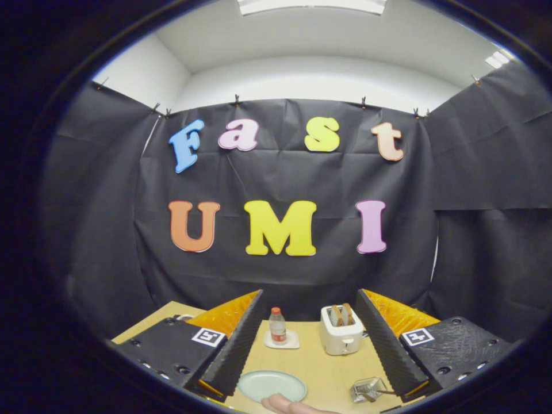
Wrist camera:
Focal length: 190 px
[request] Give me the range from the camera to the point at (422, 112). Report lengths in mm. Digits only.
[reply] 814
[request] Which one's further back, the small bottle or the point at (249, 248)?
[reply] point at (249, 248)
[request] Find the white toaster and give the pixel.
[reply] (342, 337)
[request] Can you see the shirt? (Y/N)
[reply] N
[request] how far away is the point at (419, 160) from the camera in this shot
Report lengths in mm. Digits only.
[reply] 788
